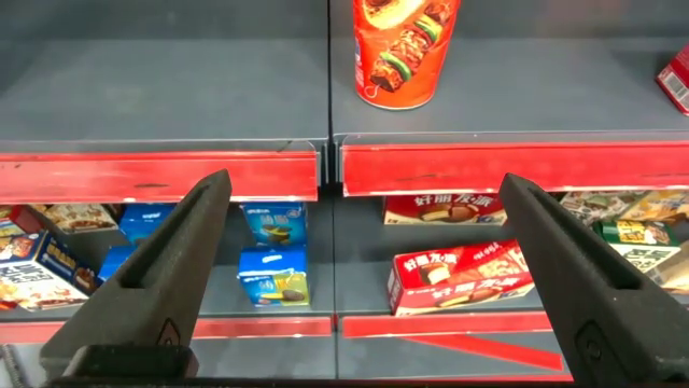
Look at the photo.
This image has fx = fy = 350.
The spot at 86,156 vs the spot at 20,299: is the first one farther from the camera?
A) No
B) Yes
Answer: A
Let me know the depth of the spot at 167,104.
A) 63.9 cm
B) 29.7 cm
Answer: B
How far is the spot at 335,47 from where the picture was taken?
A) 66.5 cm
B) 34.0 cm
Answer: B
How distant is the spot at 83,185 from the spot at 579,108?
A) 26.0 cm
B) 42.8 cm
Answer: B
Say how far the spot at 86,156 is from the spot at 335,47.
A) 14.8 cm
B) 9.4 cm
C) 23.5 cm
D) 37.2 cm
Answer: C
